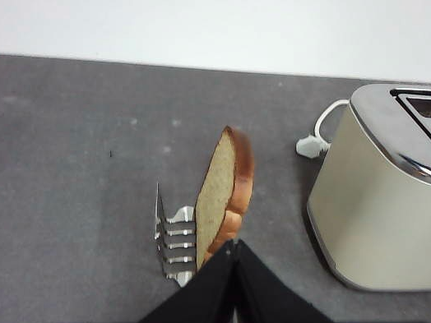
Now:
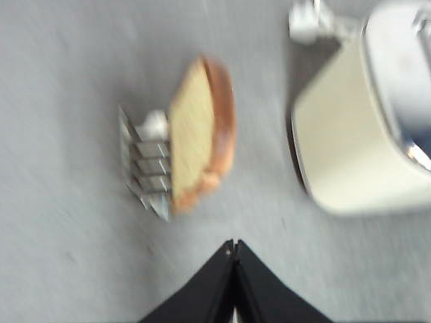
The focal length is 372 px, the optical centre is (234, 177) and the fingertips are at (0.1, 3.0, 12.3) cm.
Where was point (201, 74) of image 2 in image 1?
[225, 138]
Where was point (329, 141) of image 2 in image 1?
[342, 199]
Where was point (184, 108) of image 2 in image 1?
[210, 175]
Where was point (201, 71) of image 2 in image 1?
[225, 136]
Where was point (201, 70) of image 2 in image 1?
[226, 135]
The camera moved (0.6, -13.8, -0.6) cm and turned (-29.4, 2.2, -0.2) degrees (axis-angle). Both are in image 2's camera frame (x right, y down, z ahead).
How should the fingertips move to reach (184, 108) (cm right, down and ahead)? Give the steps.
In image 1: (210, 175)
Lens distortion: small
Corrected for the turn = (210, 175) rotated by (29.4, -2.2, 0.2) degrees = (191, -36)
Parallax in y = -36 - 108 = -144 px
Pixels from centre = -36 - 177 = -213 px
Depth = (focal length * move down - pixels from centre * move ahead) / parallax = (372 * (-13.8) - (-213) * (-0.6)) / (-144) = (-5133.6 - 127.8) / (-144) = -5261.4 / (-144) = 36.5 cm
Right of the camera = (x - centre x) * depth / focal length = (184 - 234) * 36.5 / 372 = -4.9 cm
Down from the camera = (y - centre y) * depth / focal length = (108 - 177) * 36.5 / 372 = -6.8 cm
From the fingertips = (right, down, depth) - fingertips = (-4.9, -6.8, 36.5) - (0.1, 3.0, 12.3) = (-5.0, -9.8, 24.2) cm
Between the fingers? no
